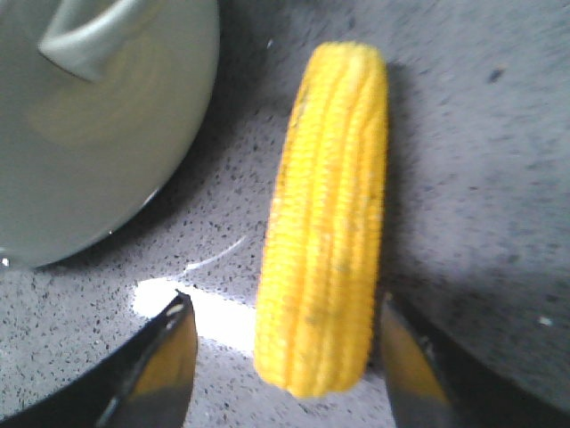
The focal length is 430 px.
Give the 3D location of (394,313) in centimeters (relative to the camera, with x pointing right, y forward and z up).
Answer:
(2.4, 9.8, -2.4)

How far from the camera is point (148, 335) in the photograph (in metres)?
0.090

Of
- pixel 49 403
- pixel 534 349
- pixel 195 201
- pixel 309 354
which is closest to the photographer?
pixel 49 403

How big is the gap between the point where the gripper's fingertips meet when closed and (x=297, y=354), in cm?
5.7

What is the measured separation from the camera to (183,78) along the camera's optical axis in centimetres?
20.0

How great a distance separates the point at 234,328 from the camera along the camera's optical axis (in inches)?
8.77

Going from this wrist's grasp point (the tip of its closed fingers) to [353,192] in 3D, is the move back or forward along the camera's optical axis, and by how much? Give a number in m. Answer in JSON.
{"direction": "forward", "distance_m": 0.059}

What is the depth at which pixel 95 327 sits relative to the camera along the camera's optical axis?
0.800 feet

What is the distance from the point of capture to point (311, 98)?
0.188 m

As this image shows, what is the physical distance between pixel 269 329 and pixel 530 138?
0.479 ft

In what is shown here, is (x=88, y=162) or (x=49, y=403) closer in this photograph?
(x=49, y=403)

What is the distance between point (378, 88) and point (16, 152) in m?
0.142

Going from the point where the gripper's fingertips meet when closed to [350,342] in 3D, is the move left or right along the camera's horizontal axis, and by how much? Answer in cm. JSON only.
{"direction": "right", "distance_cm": 2.3}

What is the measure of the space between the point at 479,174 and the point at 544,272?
51mm

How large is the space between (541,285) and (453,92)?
98 mm

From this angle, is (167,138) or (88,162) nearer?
(88,162)

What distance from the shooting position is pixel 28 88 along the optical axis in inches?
5.39

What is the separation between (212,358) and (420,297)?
108 millimetres

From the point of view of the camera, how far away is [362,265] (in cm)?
17.5

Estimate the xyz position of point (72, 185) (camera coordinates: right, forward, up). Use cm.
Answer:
(-8.6, 17.6, 0.8)

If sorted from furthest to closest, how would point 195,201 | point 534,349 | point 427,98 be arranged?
point 195,201
point 427,98
point 534,349

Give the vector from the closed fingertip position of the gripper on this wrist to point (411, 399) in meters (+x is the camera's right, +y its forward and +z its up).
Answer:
(0.023, -0.032, -0.006)

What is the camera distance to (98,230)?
0.691ft

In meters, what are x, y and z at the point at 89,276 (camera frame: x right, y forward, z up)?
(-0.114, 0.251, -0.041)

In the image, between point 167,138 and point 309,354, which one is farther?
point 167,138

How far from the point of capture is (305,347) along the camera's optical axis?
167 millimetres

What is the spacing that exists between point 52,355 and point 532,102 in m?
0.283
